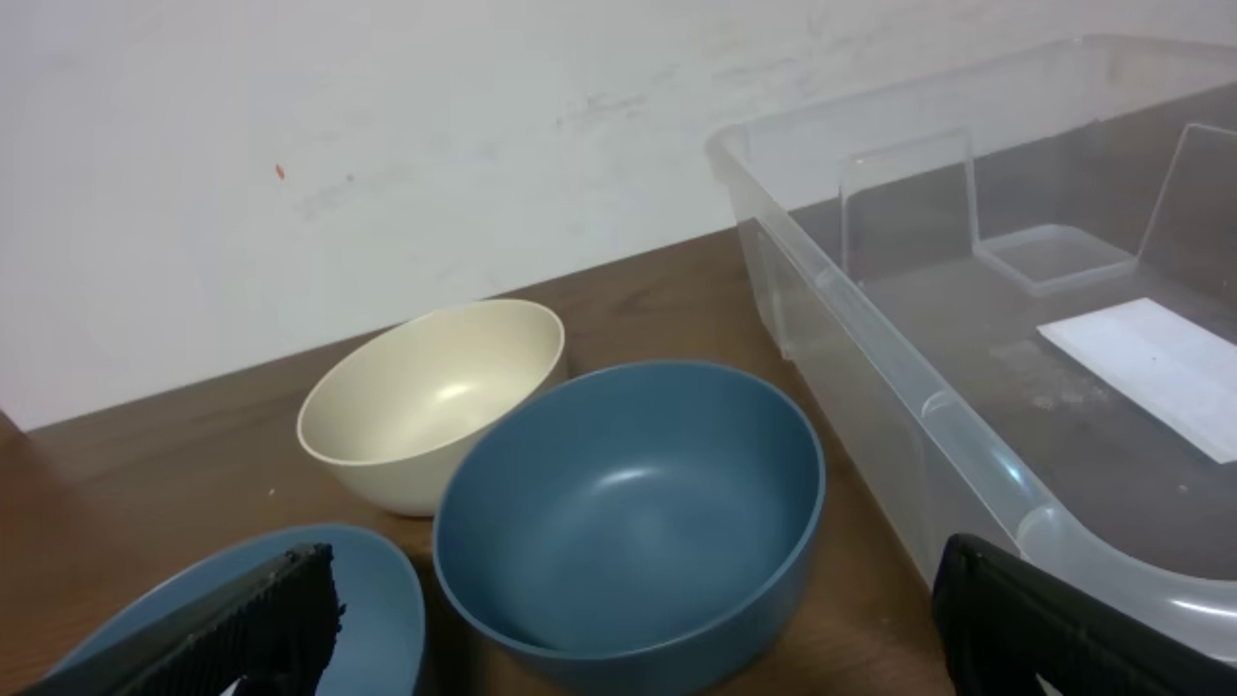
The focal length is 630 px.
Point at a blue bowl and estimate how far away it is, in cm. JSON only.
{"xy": [627, 513], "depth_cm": 33.4}
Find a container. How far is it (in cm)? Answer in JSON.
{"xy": [909, 395], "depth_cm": 17.1}
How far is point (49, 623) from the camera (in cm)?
37.1
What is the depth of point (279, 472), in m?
0.448
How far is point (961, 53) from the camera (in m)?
0.582
